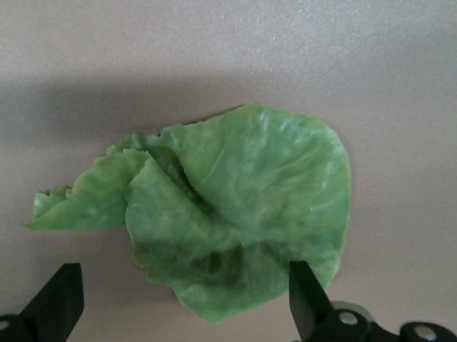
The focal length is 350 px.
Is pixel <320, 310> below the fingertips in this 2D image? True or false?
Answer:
true
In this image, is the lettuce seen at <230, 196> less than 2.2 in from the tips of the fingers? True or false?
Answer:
true
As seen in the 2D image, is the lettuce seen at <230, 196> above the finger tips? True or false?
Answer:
true
